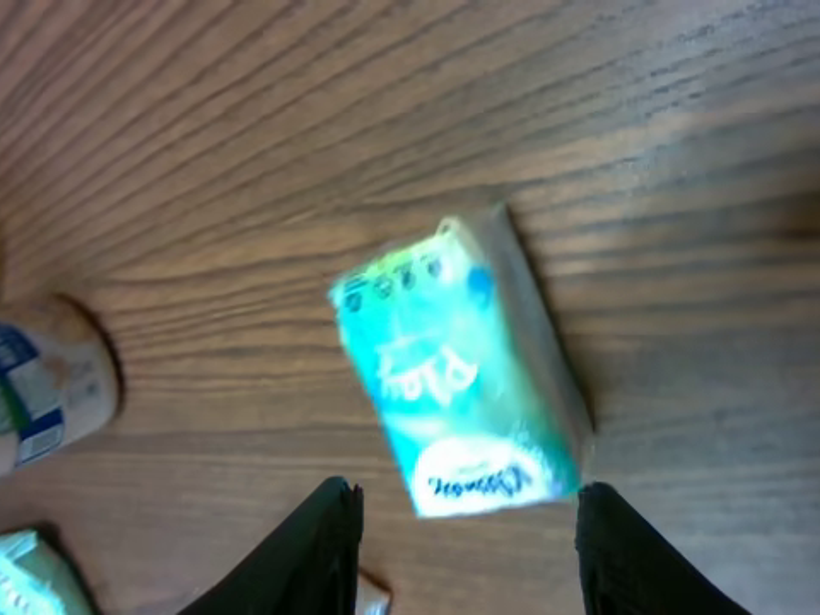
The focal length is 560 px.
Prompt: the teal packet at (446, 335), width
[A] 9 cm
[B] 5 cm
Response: B

